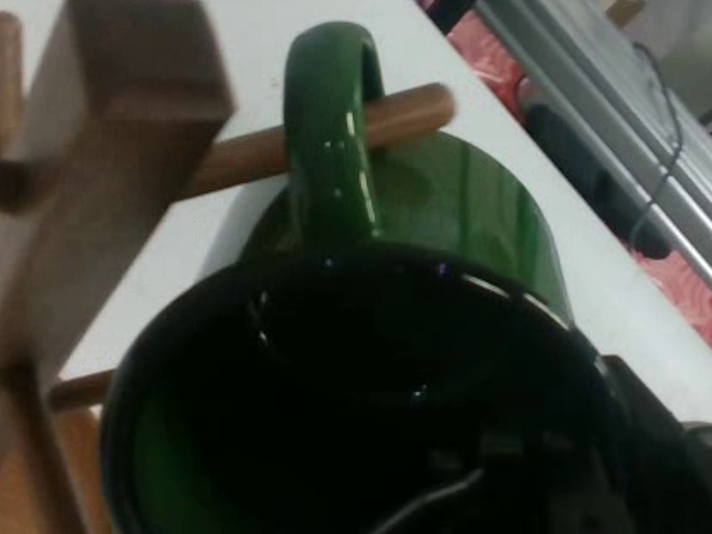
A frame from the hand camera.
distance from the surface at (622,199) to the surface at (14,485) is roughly 58.6 centimetres
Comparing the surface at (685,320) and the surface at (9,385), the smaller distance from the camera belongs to the surface at (9,385).
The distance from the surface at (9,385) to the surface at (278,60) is 38.9 centimetres.
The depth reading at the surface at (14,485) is 43.1 centimetres.
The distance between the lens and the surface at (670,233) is 84.6 centimetres.
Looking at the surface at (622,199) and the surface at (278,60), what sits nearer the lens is the surface at (278,60).
